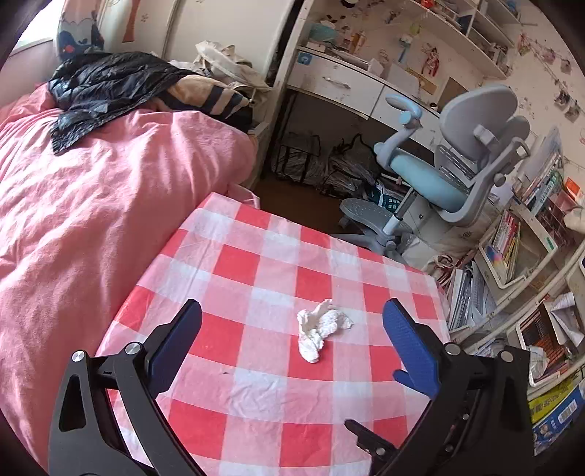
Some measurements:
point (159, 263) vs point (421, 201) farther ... point (421, 201)
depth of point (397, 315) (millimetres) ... 96
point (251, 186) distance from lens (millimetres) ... 1115
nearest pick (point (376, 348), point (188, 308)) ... point (188, 308)
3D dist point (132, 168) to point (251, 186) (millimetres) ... 842
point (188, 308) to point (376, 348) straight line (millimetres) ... 266
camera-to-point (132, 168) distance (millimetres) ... 287
